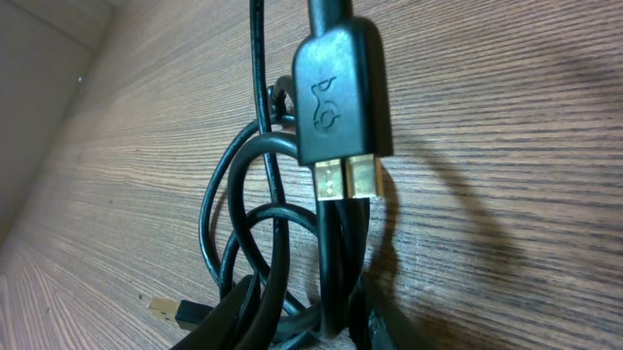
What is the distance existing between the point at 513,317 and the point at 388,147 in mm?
62

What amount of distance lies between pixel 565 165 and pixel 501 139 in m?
0.02

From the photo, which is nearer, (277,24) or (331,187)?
(331,187)

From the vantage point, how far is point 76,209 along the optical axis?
1.195 ft

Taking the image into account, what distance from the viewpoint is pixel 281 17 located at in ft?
0.71

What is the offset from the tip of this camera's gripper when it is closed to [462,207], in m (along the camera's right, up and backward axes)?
(0.050, 0.024, -0.007)

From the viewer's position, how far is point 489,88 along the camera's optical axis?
0.358 feet

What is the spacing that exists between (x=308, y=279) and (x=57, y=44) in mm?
742

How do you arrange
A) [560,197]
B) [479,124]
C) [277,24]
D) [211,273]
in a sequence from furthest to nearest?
[277,24]
[211,273]
[479,124]
[560,197]

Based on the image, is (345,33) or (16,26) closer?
(345,33)

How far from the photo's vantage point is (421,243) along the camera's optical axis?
10.6 cm

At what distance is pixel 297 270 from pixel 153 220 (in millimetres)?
147

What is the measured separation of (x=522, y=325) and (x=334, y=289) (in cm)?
5.1

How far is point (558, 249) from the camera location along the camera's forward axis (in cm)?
8.3

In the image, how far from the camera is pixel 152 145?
282mm

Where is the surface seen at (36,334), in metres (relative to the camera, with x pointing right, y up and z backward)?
(-0.266, -0.157, -0.307)

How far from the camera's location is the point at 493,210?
3.77 inches

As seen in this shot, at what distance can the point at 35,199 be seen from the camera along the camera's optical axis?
534mm

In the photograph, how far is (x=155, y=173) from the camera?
0.843 ft

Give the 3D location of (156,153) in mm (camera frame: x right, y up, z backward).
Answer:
(-131, 18, -271)

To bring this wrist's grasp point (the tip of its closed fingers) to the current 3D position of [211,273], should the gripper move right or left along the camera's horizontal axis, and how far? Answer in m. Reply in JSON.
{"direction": "left", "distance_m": 0.050}

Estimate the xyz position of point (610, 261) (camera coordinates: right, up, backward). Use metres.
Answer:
(0.074, -0.021, -0.076)

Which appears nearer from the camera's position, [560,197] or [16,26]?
[560,197]

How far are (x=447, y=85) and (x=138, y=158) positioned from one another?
0.27m

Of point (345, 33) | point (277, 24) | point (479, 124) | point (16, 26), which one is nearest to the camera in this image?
point (345, 33)

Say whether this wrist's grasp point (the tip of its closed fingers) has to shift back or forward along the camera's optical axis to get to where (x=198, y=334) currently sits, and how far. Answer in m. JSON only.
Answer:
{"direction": "back", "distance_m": 0.035}

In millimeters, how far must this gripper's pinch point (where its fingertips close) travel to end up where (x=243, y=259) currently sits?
70
